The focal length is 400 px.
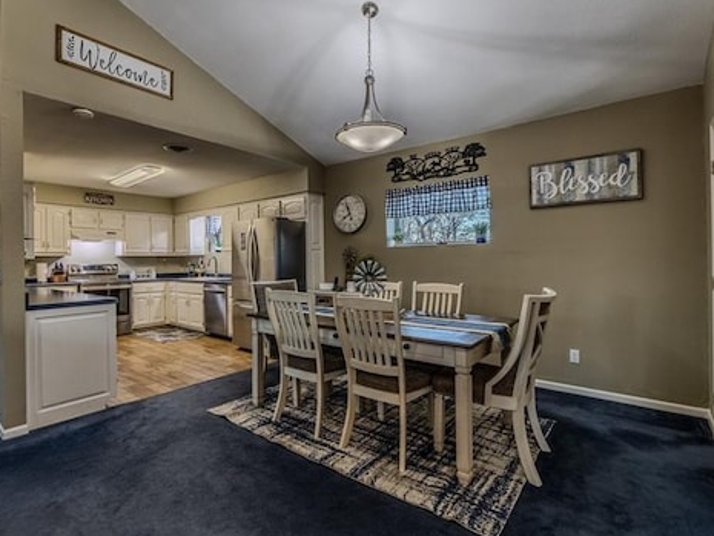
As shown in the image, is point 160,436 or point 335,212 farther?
point 335,212

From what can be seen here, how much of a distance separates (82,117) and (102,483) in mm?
2737

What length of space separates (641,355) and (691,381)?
333mm

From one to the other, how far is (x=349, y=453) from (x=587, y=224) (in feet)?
9.02

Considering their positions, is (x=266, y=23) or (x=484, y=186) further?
(x=484, y=186)

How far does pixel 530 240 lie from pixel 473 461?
219 cm

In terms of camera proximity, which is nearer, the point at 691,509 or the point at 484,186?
the point at 691,509

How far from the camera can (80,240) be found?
594cm

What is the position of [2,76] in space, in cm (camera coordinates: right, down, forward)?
(-242, -131, 244)

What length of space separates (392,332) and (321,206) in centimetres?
328

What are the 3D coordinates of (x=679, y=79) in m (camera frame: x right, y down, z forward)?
(2.37, -1.41, 3.14)

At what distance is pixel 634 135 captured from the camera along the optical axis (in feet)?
11.1

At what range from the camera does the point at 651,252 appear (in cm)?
336

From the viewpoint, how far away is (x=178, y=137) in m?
3.59

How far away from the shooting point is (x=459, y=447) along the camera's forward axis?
226 cm

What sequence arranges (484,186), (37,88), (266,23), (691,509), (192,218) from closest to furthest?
(691,509) → (37,88) → (266,23) → (484,186) → (192,218)

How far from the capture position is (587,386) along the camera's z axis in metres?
3.67

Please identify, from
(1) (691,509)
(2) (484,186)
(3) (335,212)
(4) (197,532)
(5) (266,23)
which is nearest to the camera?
(4) (197,532)

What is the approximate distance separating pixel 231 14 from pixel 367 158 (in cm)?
226

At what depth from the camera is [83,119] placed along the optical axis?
10.0 feet

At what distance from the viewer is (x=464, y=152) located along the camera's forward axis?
165 inches

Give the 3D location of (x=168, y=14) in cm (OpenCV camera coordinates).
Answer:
(-159, -212, 311)

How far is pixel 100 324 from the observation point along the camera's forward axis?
3.05 m
